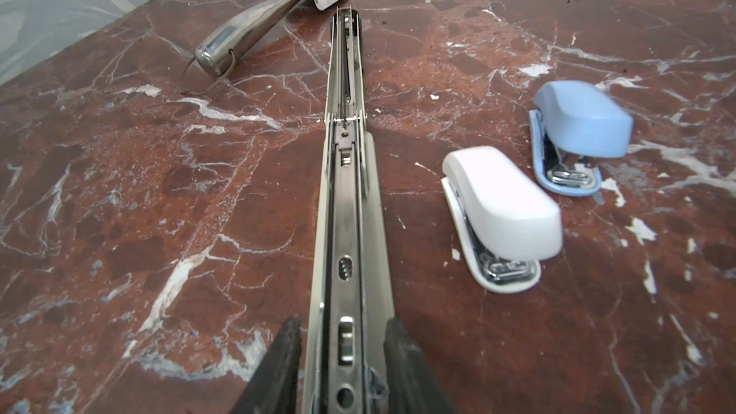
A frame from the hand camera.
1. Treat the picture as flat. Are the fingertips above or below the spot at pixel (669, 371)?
Above.
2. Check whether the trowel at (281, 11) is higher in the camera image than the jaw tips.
Yes.
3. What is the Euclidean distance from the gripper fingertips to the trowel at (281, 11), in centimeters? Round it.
29 centimetres.
